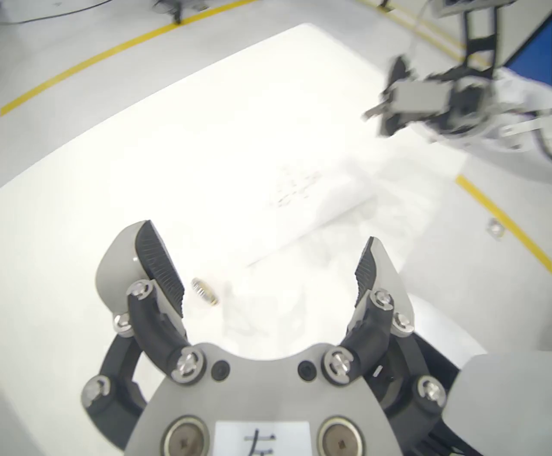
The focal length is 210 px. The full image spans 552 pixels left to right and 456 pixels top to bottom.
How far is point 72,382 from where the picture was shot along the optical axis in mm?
246

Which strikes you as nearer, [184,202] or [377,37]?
[184,202]

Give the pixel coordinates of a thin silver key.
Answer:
[372,114]

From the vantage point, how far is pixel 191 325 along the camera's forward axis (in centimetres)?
29.0

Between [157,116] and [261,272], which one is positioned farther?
[157,116]

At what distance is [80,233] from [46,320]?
12.9 cm

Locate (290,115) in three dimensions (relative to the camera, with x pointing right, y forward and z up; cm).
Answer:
(4.9, 44.0, 24.3)

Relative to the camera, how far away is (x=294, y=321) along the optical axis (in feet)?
1.024

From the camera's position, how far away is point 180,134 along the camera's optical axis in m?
0.390

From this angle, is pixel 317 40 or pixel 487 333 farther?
pixel 487 333

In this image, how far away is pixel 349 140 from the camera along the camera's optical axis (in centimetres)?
43.9

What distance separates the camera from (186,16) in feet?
5.405

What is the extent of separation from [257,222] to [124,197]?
225 millimetres

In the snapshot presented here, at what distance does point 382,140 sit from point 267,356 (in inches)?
19.22

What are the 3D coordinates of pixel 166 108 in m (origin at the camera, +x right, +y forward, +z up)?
(-0.206, 0.407, 0.242)

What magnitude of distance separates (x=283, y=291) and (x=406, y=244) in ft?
0.834

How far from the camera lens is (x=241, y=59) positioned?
0.483 m

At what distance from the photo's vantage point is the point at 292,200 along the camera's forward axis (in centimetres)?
37.3
